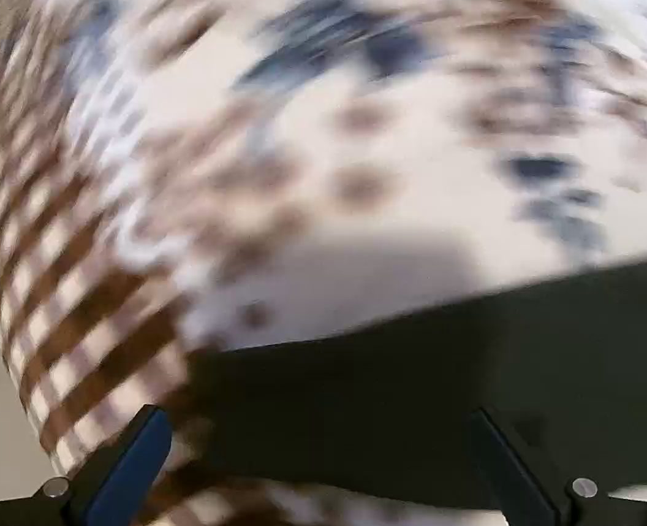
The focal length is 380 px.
[request] In this picture, how far from the camera is the patterned bedspread located at <315, 128> in cm? Tell me briefly.
[reply] Somewhere near 14.7 centimeters.
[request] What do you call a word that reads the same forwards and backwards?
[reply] A palindrome
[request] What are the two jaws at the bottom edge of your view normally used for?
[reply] Gripping and picking things up
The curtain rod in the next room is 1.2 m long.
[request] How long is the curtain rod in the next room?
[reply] 1.2 m
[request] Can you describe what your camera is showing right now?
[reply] A dark piece of material lies across a cream fabric with a blurry floral pattern in brown and blue. On the left there is a brown and white checked area with a pale lacy-looking edge beside it. My two gripper jaws show at the bottom corners, and much of the picture is blurred.
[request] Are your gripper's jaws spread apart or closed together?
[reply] Spread apart
